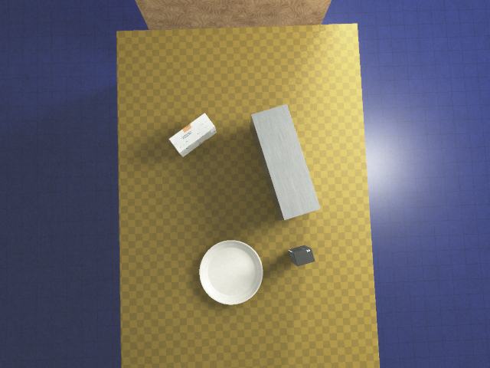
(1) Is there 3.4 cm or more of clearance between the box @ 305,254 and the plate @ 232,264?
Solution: yes
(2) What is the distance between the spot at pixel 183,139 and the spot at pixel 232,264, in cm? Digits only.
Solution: 27.7
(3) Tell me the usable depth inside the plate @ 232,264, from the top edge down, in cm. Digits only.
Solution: 1.1
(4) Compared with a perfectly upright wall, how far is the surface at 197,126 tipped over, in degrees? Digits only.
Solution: 90
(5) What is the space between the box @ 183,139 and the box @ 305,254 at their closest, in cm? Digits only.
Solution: 29.3
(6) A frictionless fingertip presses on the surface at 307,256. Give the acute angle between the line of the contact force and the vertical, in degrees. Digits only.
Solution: 0
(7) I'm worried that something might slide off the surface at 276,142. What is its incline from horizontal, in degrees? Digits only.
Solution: 0
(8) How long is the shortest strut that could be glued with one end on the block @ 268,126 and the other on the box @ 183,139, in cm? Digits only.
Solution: 7.3
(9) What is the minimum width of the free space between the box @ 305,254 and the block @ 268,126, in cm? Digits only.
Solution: 6.6
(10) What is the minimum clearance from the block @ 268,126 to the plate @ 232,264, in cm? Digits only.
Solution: 8.2
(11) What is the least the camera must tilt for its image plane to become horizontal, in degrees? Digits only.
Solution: 5
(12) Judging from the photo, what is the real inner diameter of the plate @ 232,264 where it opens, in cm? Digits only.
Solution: 12.7
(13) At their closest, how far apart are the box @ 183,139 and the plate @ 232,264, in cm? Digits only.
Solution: 19.8
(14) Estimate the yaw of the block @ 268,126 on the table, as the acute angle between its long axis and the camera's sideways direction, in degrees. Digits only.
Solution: 73
